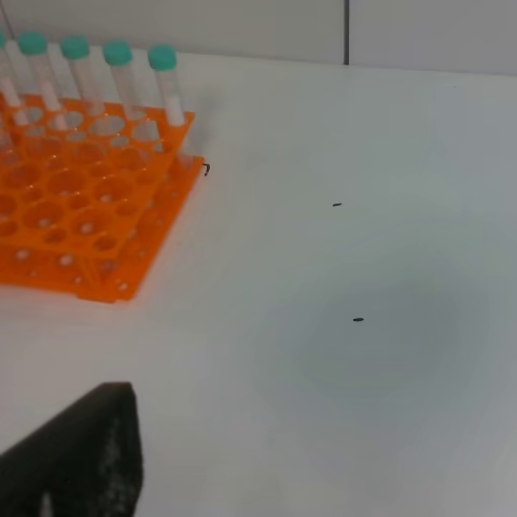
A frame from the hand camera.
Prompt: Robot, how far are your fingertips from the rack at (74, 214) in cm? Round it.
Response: around 41 cm

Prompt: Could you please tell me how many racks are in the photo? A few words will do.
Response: Just one rack.

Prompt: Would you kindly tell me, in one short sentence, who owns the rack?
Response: I'm sorry, but I can't tell from the photo who owns it.

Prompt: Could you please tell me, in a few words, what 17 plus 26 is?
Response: It is 43.

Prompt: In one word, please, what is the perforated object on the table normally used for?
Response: Holding

